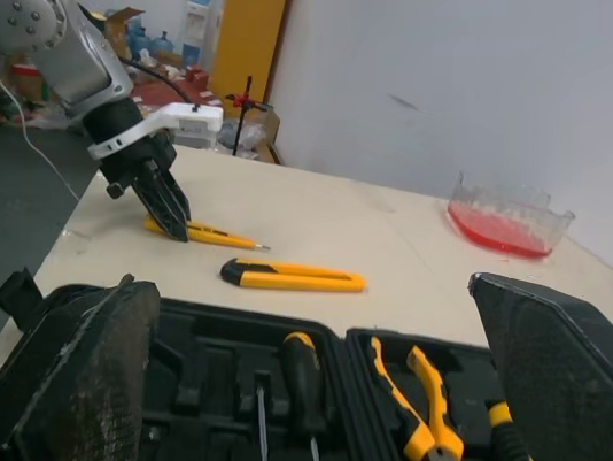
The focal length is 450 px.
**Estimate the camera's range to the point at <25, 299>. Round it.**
25 cm.

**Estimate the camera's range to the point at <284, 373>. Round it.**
28 cm.

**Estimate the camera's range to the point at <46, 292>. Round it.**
31 cm.

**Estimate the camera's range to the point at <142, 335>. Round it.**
9 cm.

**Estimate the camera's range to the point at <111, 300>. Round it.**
8 cm.

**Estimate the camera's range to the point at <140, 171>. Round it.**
40 cm.

